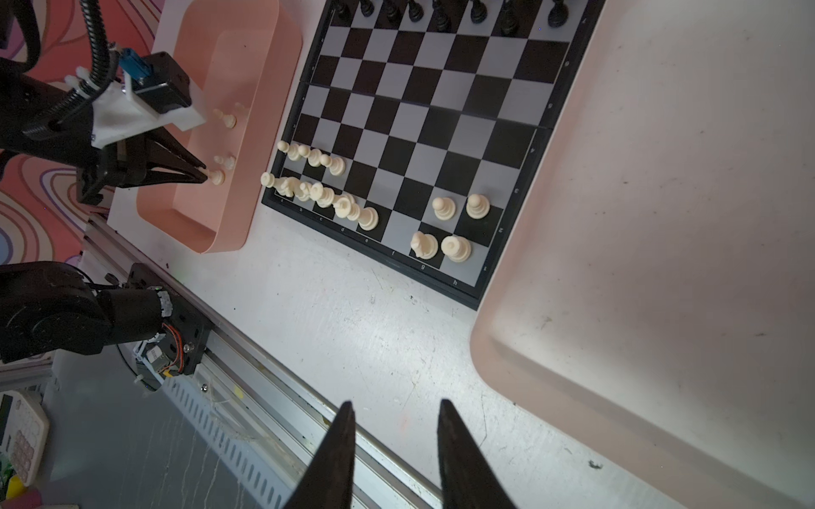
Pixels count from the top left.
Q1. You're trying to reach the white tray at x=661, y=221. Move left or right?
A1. Right

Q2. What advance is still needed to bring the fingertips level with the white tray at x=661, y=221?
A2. About 10.1 centimetres

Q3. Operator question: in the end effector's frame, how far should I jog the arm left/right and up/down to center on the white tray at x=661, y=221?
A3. 16.7 centimetres to the right, 2.5 centimetres up

